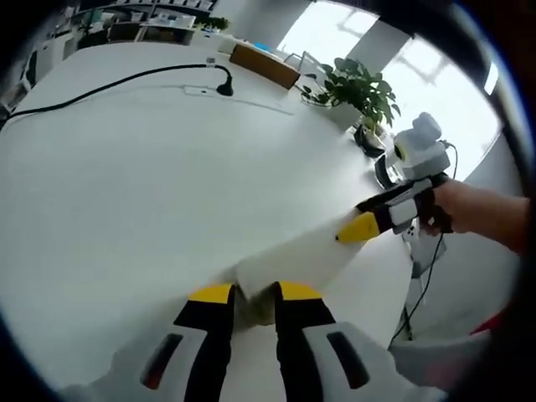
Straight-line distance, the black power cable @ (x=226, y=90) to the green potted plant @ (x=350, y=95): 61 cm.
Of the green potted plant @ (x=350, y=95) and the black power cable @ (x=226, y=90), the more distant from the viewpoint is the green potted plant.
